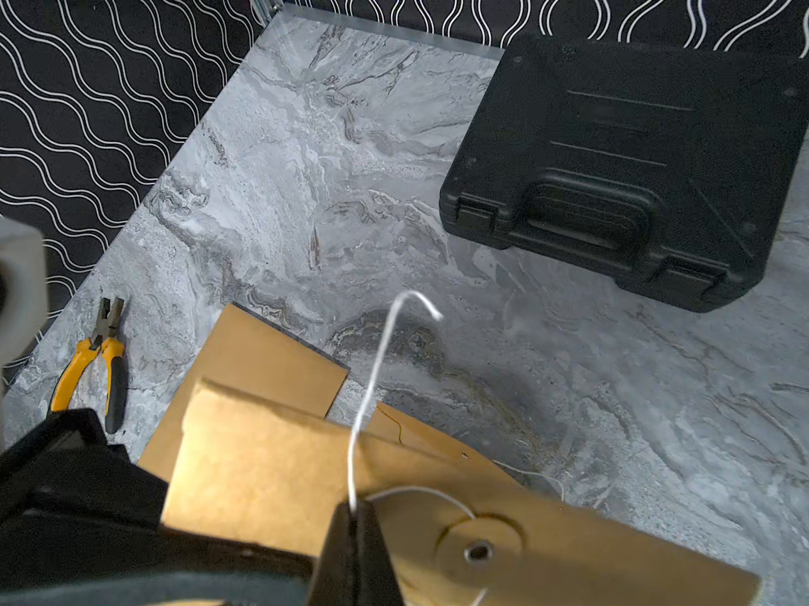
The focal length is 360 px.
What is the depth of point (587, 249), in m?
0.31
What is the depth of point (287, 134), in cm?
49.7
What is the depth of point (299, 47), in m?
0.54
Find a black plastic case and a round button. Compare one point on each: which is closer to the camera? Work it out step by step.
Black plastic case: pixel (627, 170), depth ~ 29.0 cm
Round button: pixel (477, 548), depth ~ 10.0 cm
Compare the depths: 10.0 < 29.0
Closer: round button
